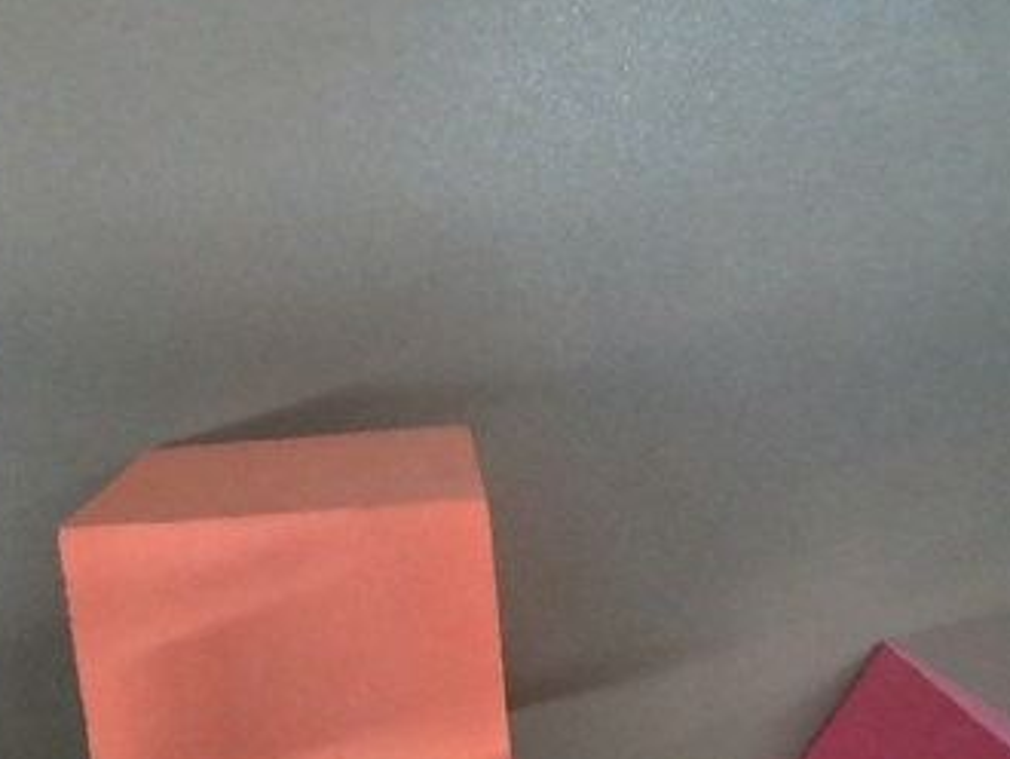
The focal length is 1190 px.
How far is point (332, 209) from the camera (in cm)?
22.3
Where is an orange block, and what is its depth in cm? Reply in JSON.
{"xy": [283, 601], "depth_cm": 17.4}
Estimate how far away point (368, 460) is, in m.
0.20
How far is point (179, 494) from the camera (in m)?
0.19
